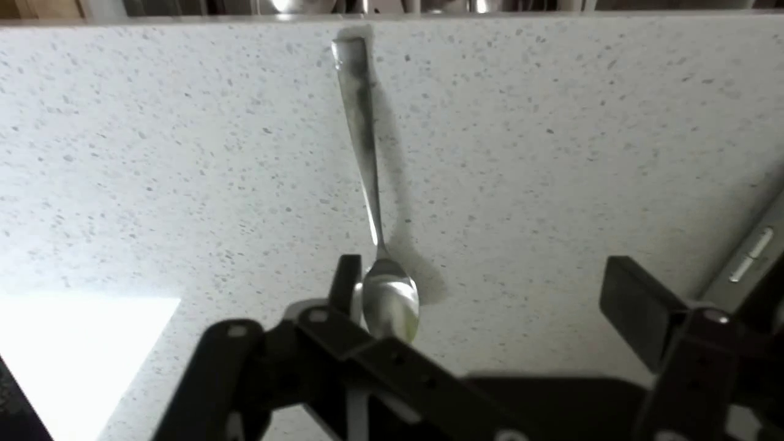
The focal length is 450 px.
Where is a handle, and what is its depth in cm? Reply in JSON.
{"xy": [350, 52], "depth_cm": 23.5}
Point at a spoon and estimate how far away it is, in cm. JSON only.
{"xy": [390, 296], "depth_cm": 28.9}
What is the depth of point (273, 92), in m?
0.24
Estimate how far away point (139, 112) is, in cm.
25.0
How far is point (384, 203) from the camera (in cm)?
28.1
